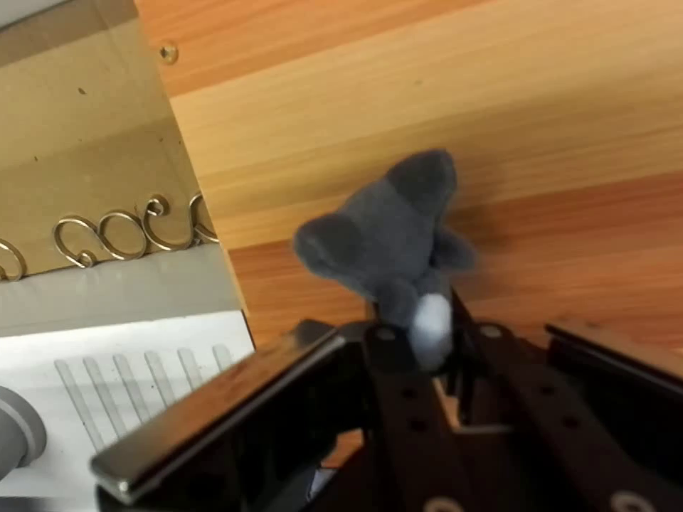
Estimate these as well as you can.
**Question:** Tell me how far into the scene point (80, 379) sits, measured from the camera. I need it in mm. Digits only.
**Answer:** 265

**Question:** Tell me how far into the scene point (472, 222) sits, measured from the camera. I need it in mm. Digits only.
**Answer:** 184

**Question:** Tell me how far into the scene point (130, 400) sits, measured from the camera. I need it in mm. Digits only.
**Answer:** 262

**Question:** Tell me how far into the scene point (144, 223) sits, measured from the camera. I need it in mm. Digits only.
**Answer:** 331

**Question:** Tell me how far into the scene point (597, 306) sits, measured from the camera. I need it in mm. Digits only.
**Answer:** 188

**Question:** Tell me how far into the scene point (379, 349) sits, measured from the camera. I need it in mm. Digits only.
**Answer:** 120

